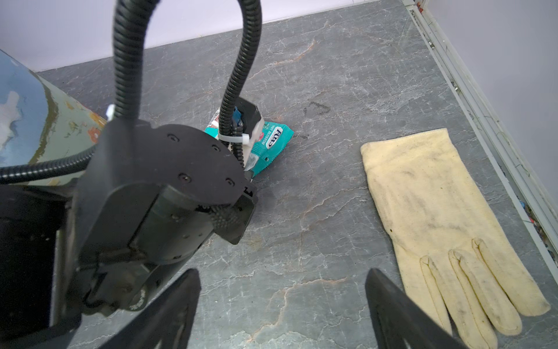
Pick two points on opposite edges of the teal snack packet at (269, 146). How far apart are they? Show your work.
Physical span ≈ 8.7 cm
Edge pixels: (256, 174), (281, 124)
Span in pixels = sqrt((281 - 256)^2 + (174 - 124)^2) = 56 px
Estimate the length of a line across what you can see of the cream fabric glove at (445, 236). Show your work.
Physical span ≈ 13.8 cm
Edge pixels: (398, 265), (490, 210)
Span in pixels = sqrt((490 - 398)^2 + (265 - 210)^2) = 107 px
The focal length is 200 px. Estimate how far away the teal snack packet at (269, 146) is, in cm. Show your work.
Depth = focal length * physical span / span in pixels = 200 * 8.7 / 56 = 31.1 cm
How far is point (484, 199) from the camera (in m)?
0.254
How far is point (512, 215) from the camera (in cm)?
25.0
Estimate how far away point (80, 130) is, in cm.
33.2
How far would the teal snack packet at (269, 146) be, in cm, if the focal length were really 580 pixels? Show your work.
Depth = focal length * physical span / span in pixels = 580 * 8.7 / 56 = 90.1 cm
